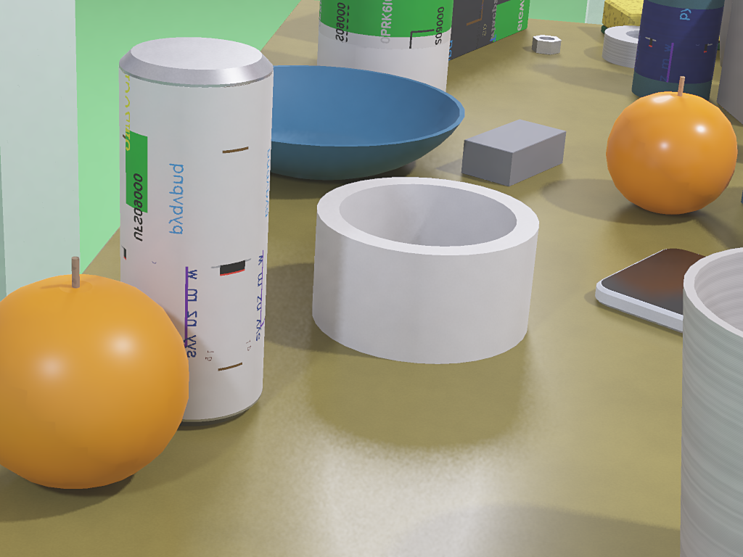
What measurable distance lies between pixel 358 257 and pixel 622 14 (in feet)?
2.033

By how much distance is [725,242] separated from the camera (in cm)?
73.4

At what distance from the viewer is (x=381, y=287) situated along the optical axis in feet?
1.880

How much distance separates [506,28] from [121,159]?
684 millimetres

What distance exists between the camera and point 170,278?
495 millimetres

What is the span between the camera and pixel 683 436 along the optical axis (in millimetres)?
422

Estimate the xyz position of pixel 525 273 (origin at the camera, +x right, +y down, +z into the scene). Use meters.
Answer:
(0.064, -0.002, 0.592)

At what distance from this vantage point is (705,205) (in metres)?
0.758

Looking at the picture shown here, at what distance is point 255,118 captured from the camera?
0.484 metres

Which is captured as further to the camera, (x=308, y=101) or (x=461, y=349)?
(x=308, y=101)

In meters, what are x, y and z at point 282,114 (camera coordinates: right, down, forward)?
(-0.054, -0.100, 0.863)

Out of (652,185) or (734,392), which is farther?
(652,185)

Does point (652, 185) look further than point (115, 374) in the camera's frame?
Yes

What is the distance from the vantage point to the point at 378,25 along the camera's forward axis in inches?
35.54

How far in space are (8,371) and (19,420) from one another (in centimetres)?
1.6

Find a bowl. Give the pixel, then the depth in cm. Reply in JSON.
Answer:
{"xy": [354, 120], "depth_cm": 86.4}

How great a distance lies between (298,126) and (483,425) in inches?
14.39

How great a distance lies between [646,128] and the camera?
2.420 feet
